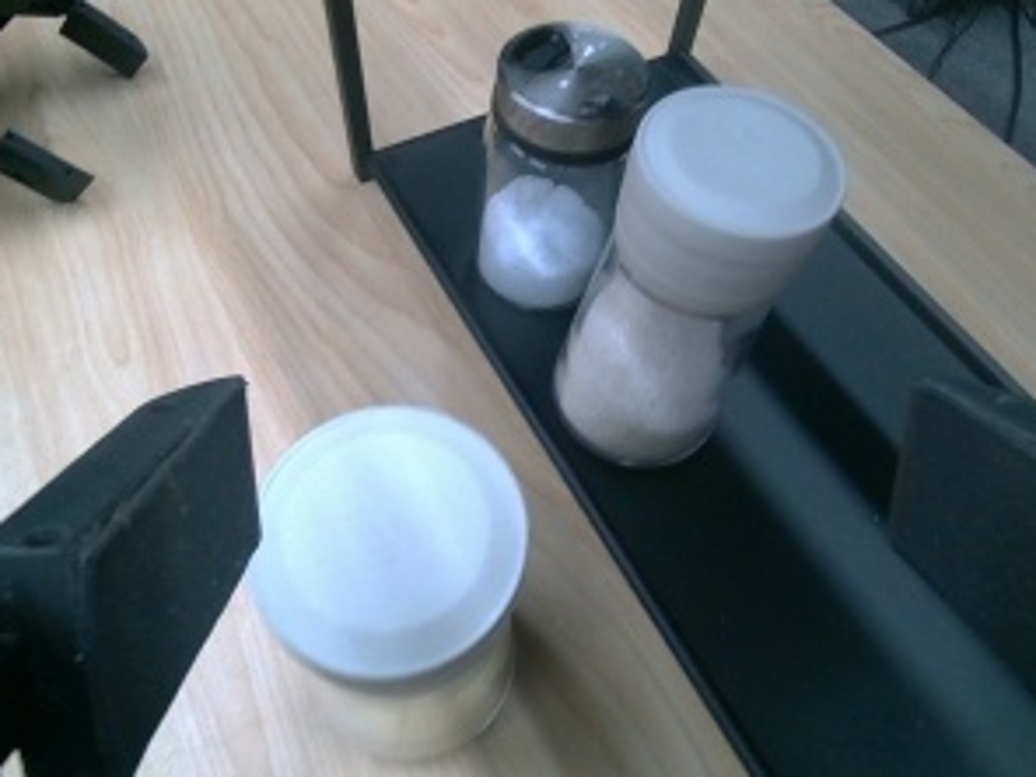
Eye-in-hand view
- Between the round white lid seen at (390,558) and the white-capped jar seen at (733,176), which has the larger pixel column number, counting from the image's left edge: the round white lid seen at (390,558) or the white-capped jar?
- the white-capped jar
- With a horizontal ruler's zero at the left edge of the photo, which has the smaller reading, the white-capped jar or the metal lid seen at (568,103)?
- the metal lid
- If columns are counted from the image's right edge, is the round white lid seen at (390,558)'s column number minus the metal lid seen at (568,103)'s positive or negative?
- positive
